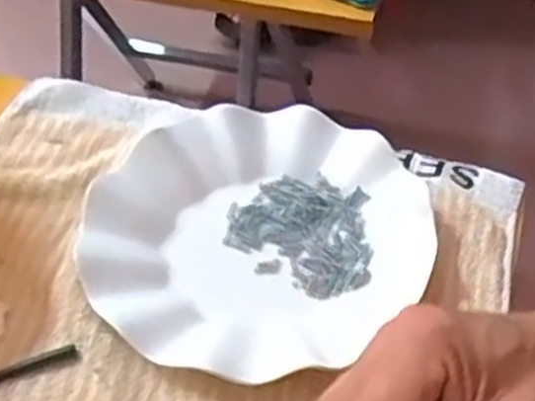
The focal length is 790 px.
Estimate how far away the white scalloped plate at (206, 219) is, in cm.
42.8
